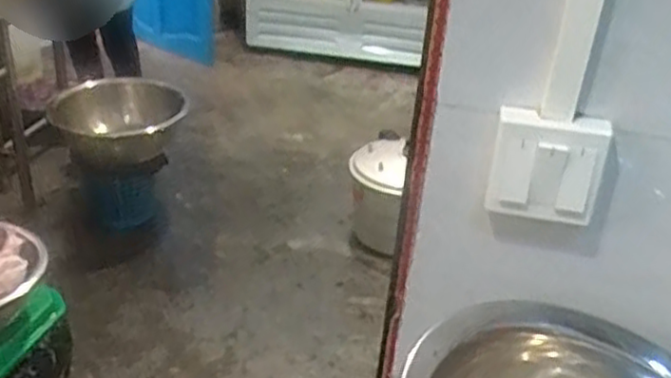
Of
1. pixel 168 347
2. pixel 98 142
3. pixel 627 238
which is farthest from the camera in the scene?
pixel 98 142

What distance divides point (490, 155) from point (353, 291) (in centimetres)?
171.5

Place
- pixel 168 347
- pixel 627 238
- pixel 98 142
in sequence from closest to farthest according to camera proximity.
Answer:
1. pixel 627 238
2. pixel 168 347
3. pixel 98 142

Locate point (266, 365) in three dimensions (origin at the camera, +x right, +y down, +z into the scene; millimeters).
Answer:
(-186, 475, 1939)

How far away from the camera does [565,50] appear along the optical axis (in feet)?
1.750

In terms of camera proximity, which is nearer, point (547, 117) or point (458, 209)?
point (547, 117)

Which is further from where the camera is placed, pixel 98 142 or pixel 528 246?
pixel 98 142

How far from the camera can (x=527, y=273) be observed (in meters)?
0.640

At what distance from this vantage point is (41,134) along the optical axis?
2372 mm

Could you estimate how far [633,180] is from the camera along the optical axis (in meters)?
0.584

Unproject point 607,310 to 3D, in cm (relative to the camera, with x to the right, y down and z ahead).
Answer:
(24.0, 10.7, 63.3)

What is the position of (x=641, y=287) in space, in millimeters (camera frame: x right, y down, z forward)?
(265, 85, 623)

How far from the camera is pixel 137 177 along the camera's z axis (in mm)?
2368

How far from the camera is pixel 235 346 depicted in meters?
1.986

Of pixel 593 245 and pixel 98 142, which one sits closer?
pixel 593 245

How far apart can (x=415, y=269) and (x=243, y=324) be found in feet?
4.796

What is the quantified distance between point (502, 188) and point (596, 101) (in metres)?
0.098

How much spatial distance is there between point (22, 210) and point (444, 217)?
2.089m

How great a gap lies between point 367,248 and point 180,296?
61.1cm

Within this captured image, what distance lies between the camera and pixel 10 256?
1359 mm

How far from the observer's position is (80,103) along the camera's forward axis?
2.266 meters

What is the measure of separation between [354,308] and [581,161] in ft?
5.315

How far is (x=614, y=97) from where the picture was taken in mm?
556
